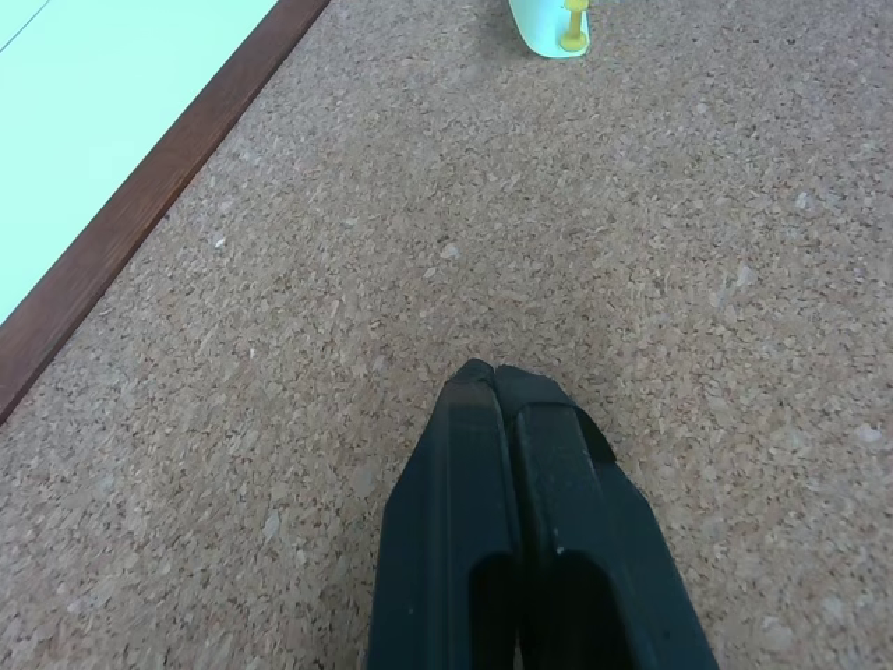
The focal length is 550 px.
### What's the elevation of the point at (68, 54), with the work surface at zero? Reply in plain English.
It's 0 mm up.

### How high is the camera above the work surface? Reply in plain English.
It's 96 mm up.

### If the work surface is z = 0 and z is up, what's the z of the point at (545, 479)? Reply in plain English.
Its height is 31 mm.

